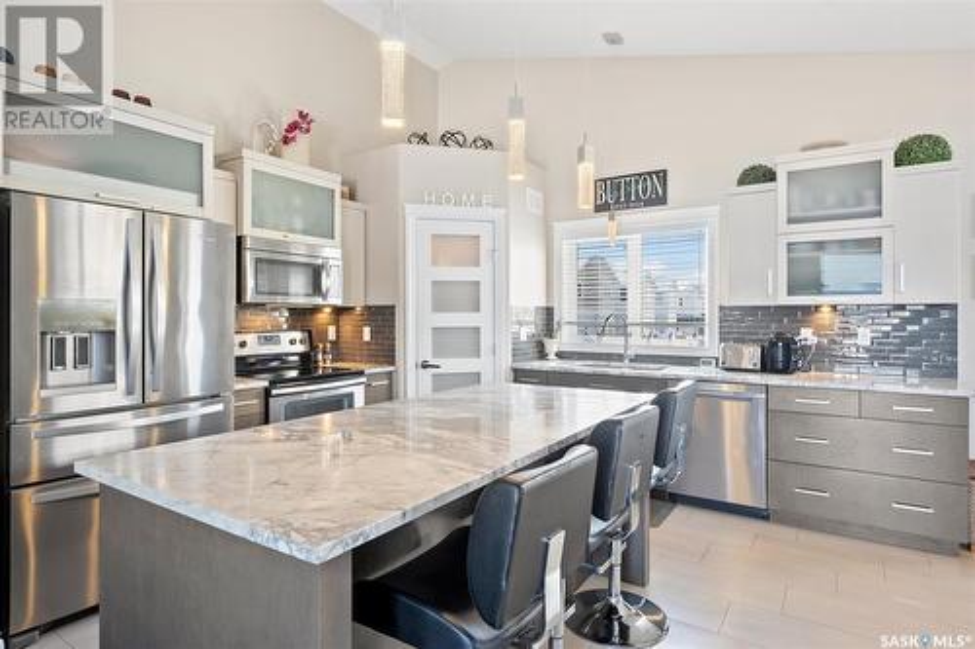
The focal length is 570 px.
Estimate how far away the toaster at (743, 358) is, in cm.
417.2
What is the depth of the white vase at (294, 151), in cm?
406.2
